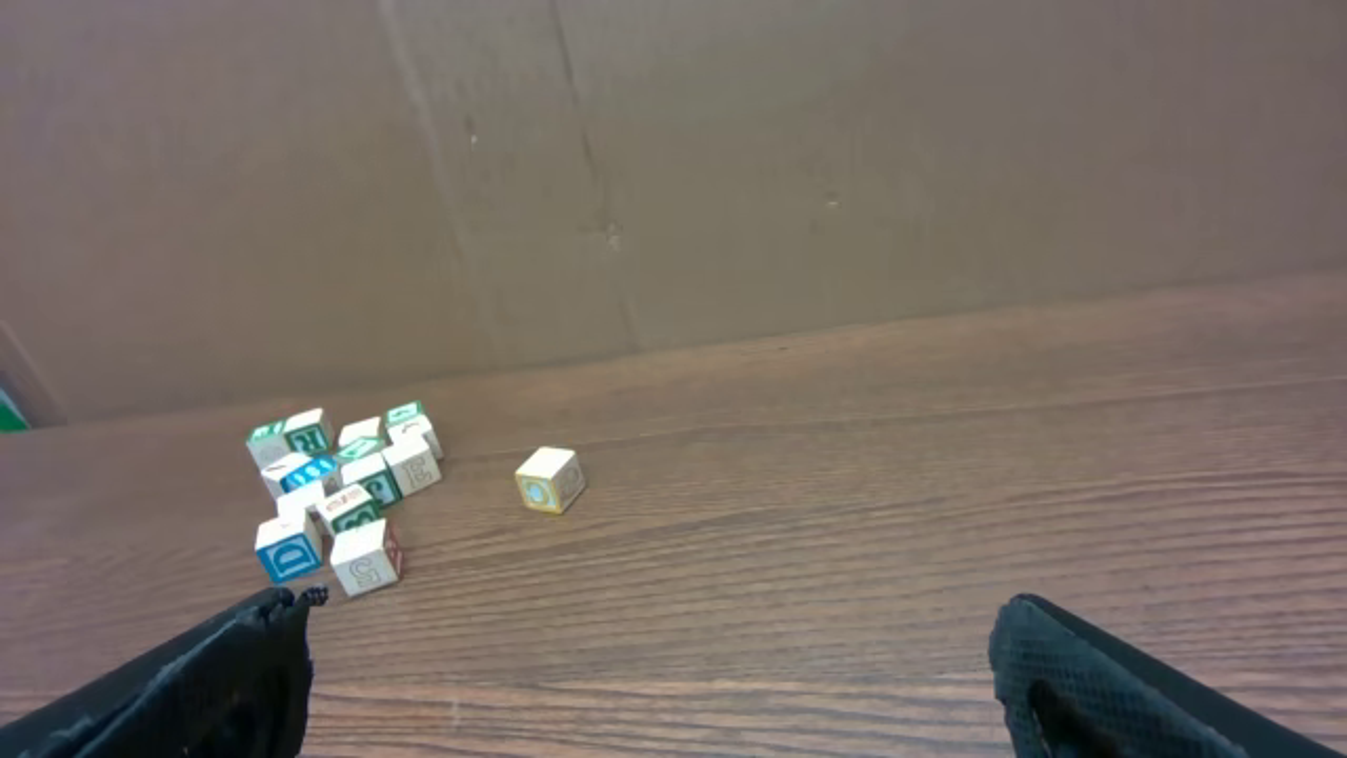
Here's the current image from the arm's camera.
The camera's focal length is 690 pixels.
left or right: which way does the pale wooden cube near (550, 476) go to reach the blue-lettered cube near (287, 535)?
left
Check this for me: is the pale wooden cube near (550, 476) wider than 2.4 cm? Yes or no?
yes
